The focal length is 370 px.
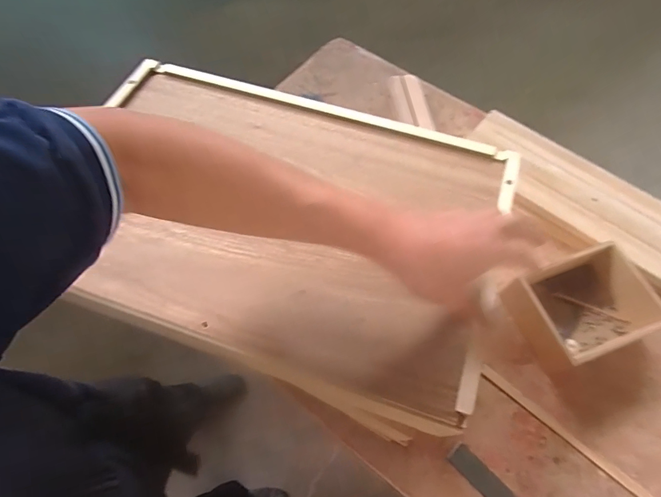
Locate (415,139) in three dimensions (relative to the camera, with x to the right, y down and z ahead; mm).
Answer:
(117, -149, 519)

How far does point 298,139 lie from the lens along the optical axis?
531mm

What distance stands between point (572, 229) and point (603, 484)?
1.480 ft

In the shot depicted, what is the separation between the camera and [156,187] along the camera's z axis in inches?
11.80

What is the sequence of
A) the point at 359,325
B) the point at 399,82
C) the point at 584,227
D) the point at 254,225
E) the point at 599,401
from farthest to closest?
1. the point at 399,82
2. the point at 584,227
3. the point at 599,401
4. the point at 359,325
5. the point at 254,225

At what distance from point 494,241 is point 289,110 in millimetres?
375

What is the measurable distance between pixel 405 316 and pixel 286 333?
5.04 inches

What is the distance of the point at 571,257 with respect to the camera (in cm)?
66.4

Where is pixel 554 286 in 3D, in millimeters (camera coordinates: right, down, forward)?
(438, 74, 710)

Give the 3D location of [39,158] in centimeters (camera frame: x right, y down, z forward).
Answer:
(-18.2, -5.6, 24.5)

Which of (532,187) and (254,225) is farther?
(532,187)

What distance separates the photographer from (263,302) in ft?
1.35

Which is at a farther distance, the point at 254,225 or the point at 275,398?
the point at 275,398

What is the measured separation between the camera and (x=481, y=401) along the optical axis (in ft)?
2.03

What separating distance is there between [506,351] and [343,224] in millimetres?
517

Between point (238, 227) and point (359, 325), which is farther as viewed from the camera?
point (359, 325)

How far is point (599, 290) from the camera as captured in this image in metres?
0.69

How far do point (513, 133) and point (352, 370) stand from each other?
712mm

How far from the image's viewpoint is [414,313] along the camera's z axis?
15.48 inches

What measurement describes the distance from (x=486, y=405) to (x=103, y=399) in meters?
0.61

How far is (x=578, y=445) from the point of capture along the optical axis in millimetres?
587

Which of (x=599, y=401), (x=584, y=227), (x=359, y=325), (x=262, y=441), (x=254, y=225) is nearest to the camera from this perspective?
(x=254, y=225)

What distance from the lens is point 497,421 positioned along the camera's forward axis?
60.8 cm
